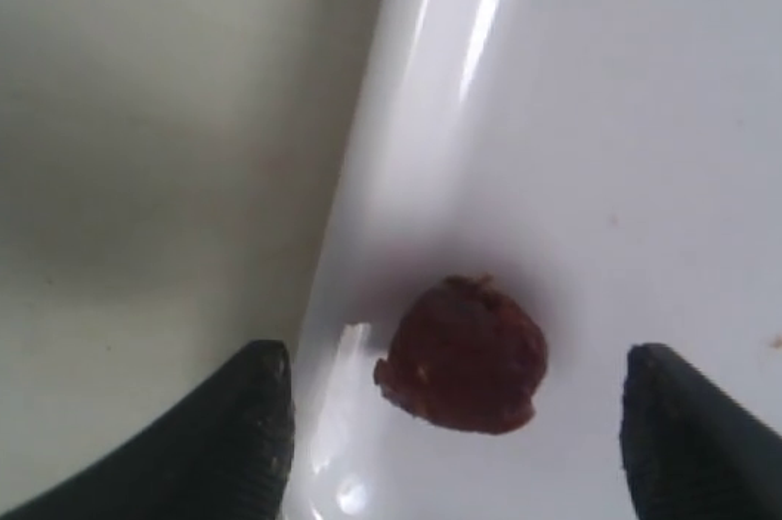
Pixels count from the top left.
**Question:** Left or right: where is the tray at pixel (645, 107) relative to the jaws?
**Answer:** Right

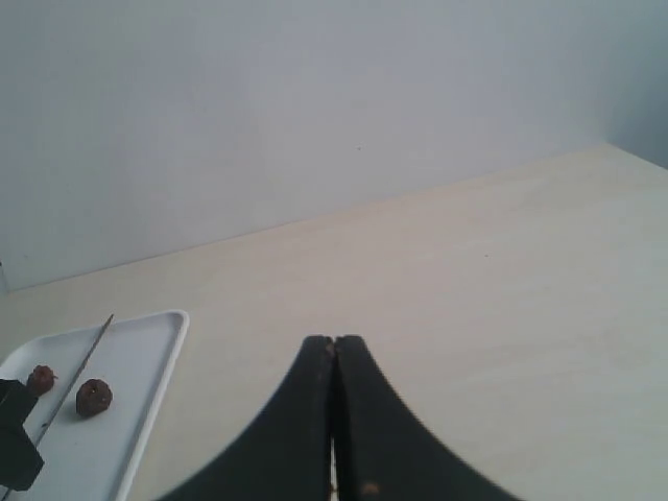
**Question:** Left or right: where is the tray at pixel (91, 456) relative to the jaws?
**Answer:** Left

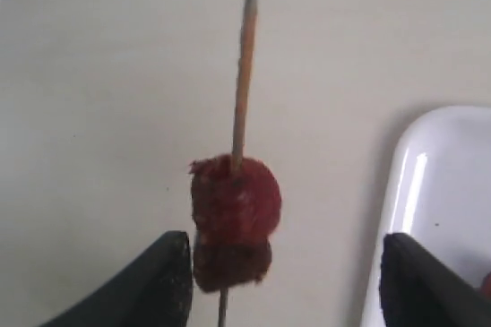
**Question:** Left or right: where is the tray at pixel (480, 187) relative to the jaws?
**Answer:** Right

